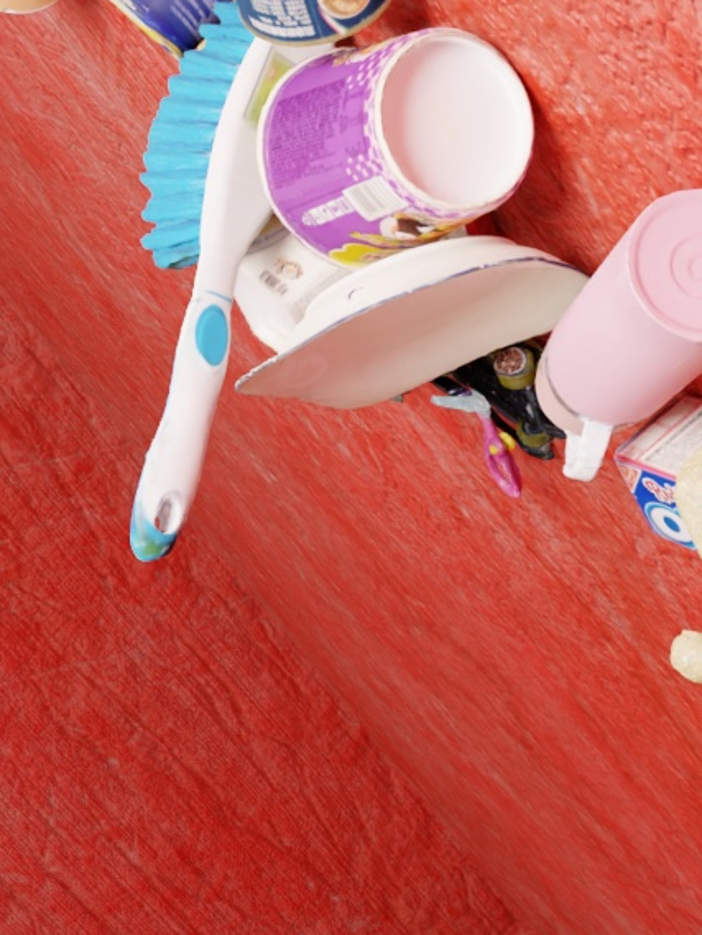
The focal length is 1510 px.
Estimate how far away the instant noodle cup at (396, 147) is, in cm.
69.8
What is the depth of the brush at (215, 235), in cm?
73.8
